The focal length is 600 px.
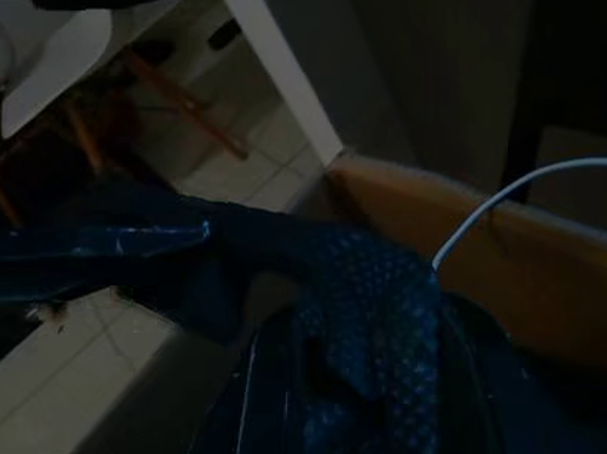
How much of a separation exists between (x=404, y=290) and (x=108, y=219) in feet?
0.243

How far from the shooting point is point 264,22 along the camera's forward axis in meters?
0.729

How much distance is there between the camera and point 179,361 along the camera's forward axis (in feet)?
1.190

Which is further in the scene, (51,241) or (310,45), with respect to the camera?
(310,45)

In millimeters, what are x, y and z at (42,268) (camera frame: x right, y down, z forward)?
(-59, 9, 139)

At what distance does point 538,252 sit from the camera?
0.339m

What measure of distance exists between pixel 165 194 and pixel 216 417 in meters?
0.069

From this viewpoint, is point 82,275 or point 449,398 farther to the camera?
point 82,275

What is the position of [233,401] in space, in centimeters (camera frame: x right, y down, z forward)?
(-0.9, 2.3, 8.0)

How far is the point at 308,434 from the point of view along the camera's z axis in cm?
7.9

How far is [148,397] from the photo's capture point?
35.5cm

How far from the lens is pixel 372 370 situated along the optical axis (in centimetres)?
8.2

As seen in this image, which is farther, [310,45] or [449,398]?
[310,45]

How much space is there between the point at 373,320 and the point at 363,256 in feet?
0.039

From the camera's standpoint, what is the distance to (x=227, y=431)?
2.98 inches

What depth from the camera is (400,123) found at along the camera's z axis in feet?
2.813

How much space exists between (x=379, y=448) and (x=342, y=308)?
0.020m
